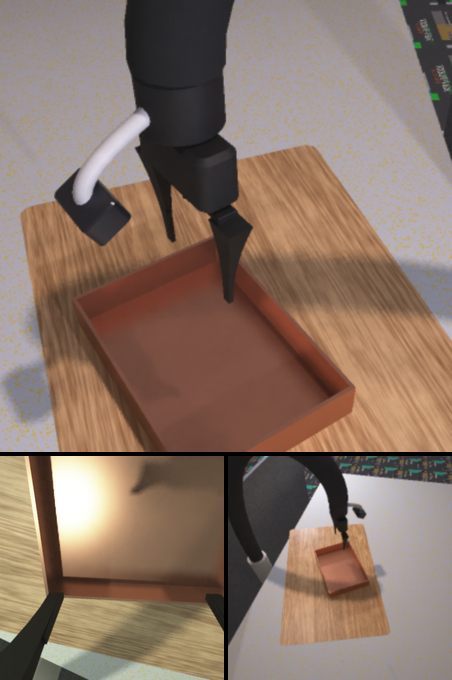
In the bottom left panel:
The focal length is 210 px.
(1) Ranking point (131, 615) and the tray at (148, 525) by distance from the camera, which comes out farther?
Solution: point (131, 615)
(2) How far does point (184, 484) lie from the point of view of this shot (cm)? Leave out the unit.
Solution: 24.7
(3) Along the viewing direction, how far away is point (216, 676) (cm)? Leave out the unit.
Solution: 41.0
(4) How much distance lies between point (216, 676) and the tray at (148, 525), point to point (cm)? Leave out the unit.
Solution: 33.4
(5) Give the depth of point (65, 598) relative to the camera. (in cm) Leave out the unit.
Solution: 34.2
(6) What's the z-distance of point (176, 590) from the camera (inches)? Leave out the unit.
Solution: 11.9
